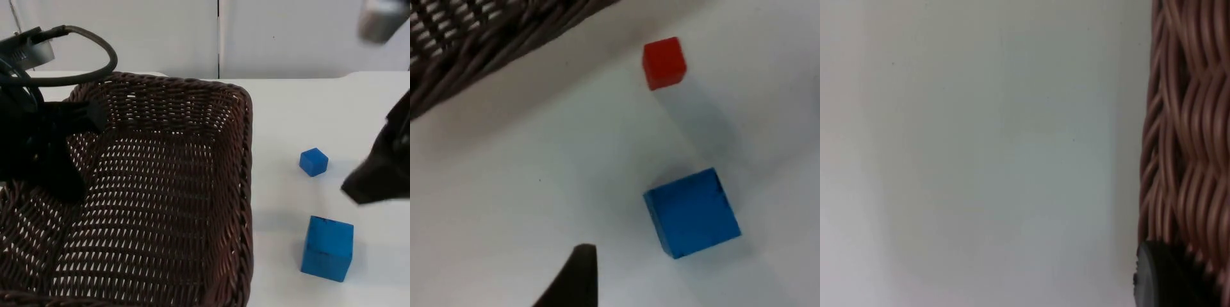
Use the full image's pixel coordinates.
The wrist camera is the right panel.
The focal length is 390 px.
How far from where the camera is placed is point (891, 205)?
23.2cm

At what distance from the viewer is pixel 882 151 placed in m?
0.23

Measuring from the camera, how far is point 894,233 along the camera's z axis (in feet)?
0.77

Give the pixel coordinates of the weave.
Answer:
(1188, 128)

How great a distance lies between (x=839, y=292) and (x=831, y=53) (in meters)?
0.14

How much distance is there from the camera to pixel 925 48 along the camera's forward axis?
224mm

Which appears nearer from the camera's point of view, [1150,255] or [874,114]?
[1150,255]

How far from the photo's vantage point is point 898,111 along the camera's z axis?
225 millimetres

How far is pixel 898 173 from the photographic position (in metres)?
0.23

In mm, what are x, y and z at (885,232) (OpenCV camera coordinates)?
(-84, 43, 234)

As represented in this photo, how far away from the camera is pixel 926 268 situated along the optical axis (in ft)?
0.80

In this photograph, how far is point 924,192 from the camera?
0.777 feet

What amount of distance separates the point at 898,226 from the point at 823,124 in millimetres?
71

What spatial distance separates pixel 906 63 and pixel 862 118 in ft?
0.13

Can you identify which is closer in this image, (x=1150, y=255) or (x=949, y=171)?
(x=1150, y=255)

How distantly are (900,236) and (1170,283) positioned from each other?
0.17m

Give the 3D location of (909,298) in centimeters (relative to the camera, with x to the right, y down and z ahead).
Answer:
(-7.2, 8.4, 24.1)

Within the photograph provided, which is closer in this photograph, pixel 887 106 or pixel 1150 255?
pixel 1150 255
